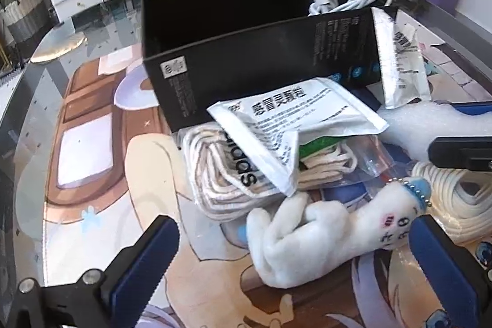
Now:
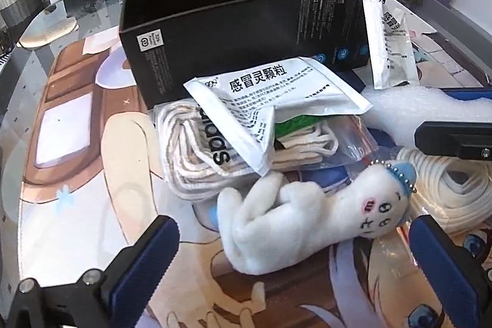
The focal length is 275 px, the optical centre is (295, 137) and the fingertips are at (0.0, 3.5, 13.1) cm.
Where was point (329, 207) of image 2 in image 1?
[352, 223]
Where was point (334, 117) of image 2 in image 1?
[353, 137]
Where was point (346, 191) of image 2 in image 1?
[367, 208]
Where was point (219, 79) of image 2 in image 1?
[242, 103]
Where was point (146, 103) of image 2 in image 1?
[170, 126]
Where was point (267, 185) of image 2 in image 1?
[294, 205]
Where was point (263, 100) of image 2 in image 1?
[285, 122]
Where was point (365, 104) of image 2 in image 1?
[382, 123]
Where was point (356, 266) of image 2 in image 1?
[377, 277]
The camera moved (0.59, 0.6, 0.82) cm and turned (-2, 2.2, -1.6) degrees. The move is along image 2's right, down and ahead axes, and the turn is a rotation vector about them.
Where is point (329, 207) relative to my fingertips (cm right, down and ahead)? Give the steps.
Match in image 1: (352, 223)
Lens distortion: small
With the camera's turn undone = (352, 223) rotated by (2, -2.2, 1.6) degrees = (338, 213)
Shift in x = 338 - 329 = 9 px, too small to triangulate
Depth by eye ≈ 11.2 cm
Right of the camera = (x - centre x) * depth / focal length = (329 - 295) * 11.2 / 275 = 1.4 cm
Down from the camera = (y - centre y) * depth / focal length = (207 - 137) * 11.2 / 275 = 2.9 cm
Offset = (right, down, depth) - fingertips = (1.4, 2.9, 11.2) - (0.0, 3.5, 13.1) = (1.4, -0.6, -1.9) cm
Is that point where the fingertips would close? maybe
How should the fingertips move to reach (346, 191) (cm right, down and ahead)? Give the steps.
Match in image 1: (367, 208)
Lens distortion: small
With the camera's turn undone = (367, 208) rotated by (2, -2.2, 1.6) degrees = (353, 199)
Shift in y = 199 - 191 = 8 px, too small to triangulate
Depth by eye ≈ 11.5 cm
Right of the camera = (x - centre x) * depth / focal length = (346 - 295) * 11.5 / 275 = 2.1 cm
Down from the camera = (y - centre y) * depth / focal length = (191 - 137) * 11.5 / 275 = 2.3 cm
Offset = (right, down, depth) - fingertips = (2.1, 2.3, 11.5) - (0.0, 3.5, 13.1) = (2.1, -1.2, -1.6) cm
Is that point where the fingertips would close? maybe
